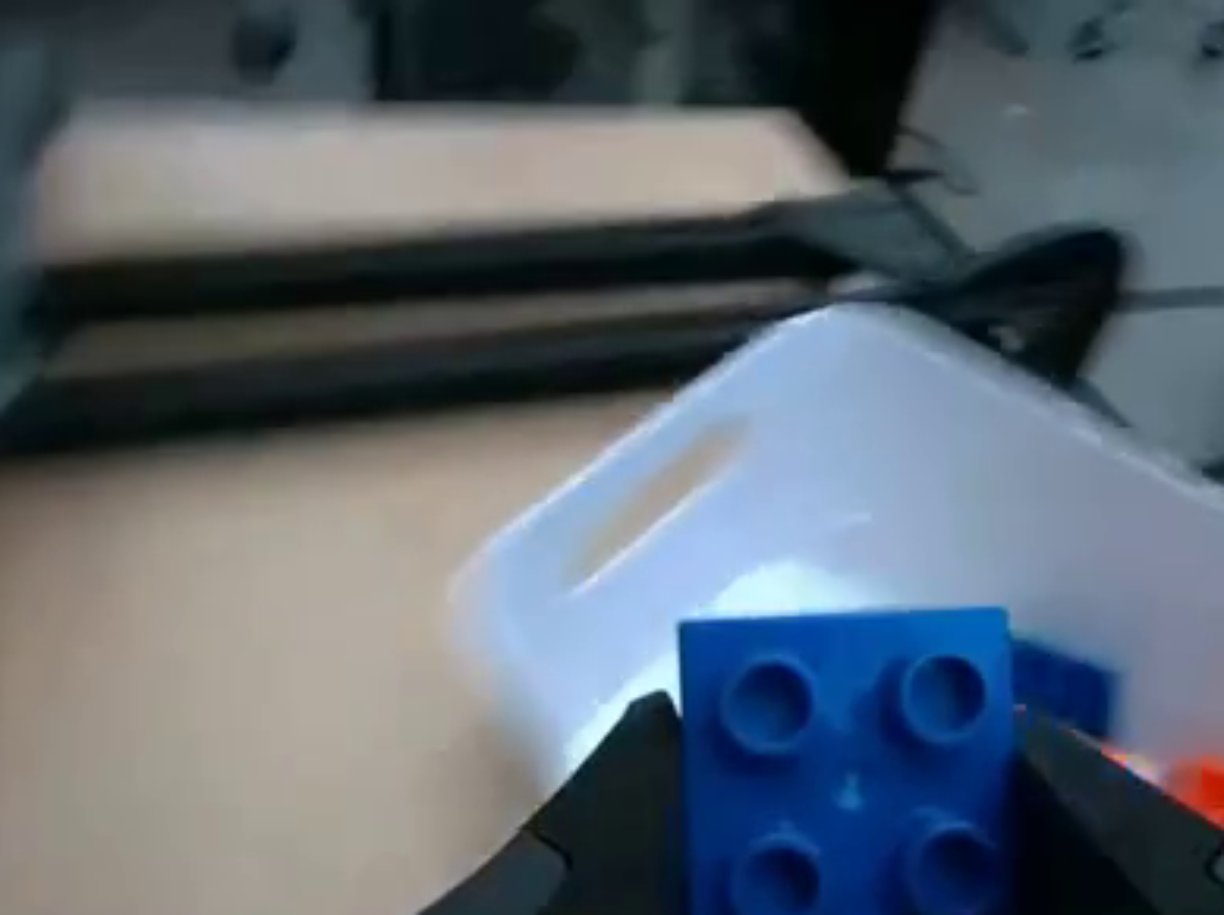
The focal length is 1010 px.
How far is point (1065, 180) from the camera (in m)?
2.402
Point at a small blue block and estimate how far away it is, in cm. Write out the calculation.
Position in the image: (844, 705)
Opposite edges: (683, 790), (1007, 775)
Apparent size = sqrt((1007 - 683)^2 + (790 - 775)^2) = 324 px
Physical size ≈ 2.8 cm
Depth = focal length * physical size / apparent size = 1010 * 2.8 / 324 = 8.7 cm
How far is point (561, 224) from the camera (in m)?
0.377
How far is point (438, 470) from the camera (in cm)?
29.2
